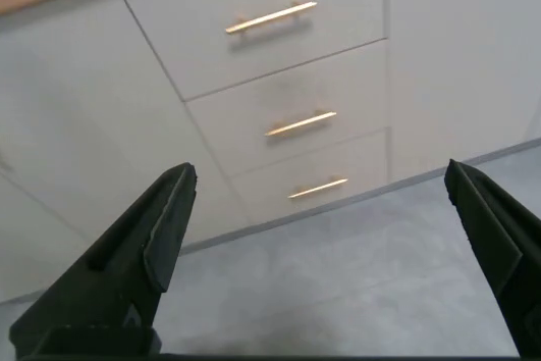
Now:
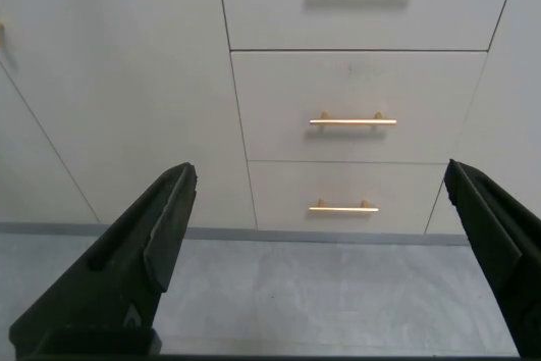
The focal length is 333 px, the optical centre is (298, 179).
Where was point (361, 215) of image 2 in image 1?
[334, 187]
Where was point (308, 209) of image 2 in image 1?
[289, 197]
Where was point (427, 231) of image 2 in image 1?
[393, 180]
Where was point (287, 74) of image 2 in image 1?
[236, 105]
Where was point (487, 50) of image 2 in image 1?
[386, 38]
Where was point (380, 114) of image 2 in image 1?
[320, 111]
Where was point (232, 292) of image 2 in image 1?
[252, 281]
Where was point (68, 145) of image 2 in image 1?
[75, 214]
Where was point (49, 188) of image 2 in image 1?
[69, 251]
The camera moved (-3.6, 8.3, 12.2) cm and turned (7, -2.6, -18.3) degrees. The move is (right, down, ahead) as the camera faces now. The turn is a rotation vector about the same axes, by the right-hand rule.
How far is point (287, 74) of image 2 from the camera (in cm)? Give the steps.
Same point in image 1: (236, 105)
Lens distortion: small
Corrected for the turn = (236, 105) rotated by (-7, 2.6, 18.3) degrees = (272, 134)
Shift in y = 134 - 74 = 60 px
Pixels from centre = 134 - 179 = -45 px
Depth = (focal length * move down - pixels from centre * move ahead) / shift = (333 * 8.3 - (-45) * 12.2) / 60 = (2763.9 - (-549)) / 60 = 3312.9 / 60 = 55.2 cm
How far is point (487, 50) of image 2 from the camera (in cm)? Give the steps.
Same point in image 1: (386, 38)
Lens distortion: small
Corrected for the turn = (386, 38) rotated by (-7, 2.6, 18.3) degrees = (431, 117)
Shift in y = 117 - 50 = 67 px
Pixels from centre = 117 - 179 = -62 px
Depth = (focal length * move down - pixels from centre * move ahead) / shift = (333 * 8.3 - (-62) * 12.2) / 67 = (2763.9 - (-756.4)) / 67 = 3520.3 / 67 = 52.5 cm
